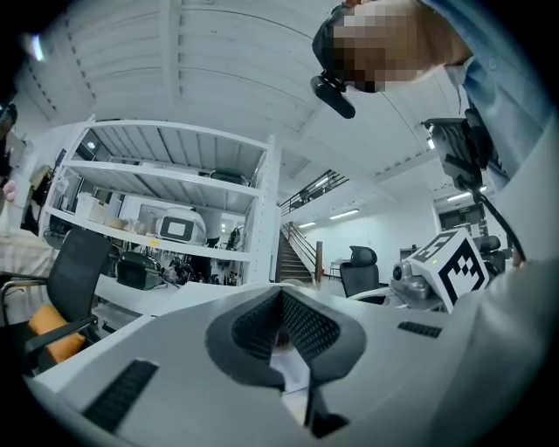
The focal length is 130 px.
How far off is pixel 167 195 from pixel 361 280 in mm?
1843

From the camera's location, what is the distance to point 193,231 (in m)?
0.79

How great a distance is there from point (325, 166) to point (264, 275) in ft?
6.62

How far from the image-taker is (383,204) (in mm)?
3246

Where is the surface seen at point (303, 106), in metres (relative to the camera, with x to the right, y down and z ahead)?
(0.315, -1.541, 1.375)

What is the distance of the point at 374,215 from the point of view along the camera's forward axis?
136.55 inches

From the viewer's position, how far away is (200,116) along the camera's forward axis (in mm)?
1413

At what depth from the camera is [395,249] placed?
2.76 meters

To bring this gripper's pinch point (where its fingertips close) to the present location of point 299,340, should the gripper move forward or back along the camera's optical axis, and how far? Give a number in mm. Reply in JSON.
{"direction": "back", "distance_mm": 35}

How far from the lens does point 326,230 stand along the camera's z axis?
5.02 meters

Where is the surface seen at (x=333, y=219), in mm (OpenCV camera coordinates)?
(2050, -153, 4821)

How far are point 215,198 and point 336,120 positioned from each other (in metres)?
1.90

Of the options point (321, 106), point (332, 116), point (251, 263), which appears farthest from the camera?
point (332, 116)

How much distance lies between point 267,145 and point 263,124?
1.09 m

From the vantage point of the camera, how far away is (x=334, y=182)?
12.358 ft

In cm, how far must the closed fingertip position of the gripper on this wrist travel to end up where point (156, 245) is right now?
80.7

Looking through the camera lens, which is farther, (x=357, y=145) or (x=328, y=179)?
(x=328, y=179)

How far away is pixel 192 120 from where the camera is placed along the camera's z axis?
1416 millimetres

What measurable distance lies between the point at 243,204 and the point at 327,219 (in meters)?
4.51

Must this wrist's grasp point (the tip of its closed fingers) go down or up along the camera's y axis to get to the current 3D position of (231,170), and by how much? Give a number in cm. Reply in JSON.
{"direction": "up", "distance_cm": 48.4}

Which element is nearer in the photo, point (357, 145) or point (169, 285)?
point (169, 285)

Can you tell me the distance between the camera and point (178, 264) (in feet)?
6.50

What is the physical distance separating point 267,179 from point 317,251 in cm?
340.5

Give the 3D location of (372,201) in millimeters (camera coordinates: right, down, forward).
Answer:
(2871, -691, 3557)

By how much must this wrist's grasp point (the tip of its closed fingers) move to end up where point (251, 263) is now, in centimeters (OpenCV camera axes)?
(-16.8, 17.9, 63.5)

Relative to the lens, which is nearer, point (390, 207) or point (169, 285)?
point (169, 285)

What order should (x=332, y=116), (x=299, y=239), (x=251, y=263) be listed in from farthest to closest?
(x=299, y=239) → (x=332, y=116) → (x=251, y=263)
